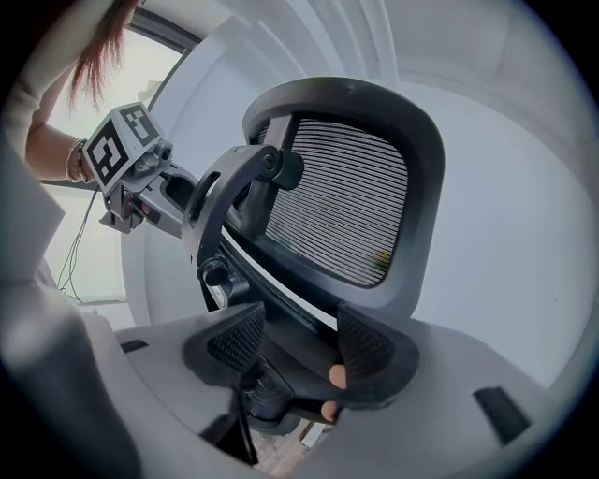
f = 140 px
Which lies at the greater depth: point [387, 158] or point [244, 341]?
The more distant is point [387, 158].
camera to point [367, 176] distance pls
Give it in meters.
Roughly 0.104 m.
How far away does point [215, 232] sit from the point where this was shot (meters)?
0.098 m.
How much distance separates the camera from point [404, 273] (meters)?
Point [404, 273] sits about 0.096 m away.
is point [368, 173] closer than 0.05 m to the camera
no
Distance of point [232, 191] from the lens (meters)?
0.097 m or so.
